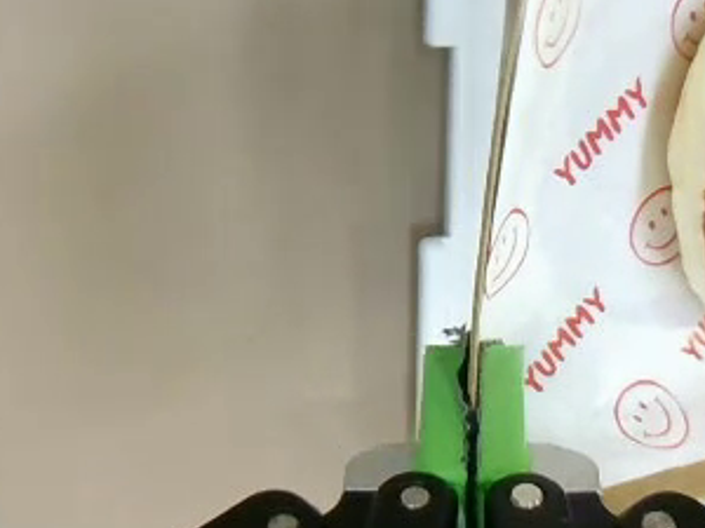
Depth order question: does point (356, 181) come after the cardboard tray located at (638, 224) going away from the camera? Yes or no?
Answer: Yes
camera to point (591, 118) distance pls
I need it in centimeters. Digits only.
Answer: 15
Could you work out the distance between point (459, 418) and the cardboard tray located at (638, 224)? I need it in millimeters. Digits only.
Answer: 59
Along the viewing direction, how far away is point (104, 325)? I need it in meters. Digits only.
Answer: 0.44
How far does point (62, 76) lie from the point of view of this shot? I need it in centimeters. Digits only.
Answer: 39
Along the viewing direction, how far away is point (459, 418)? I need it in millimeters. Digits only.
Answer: 128
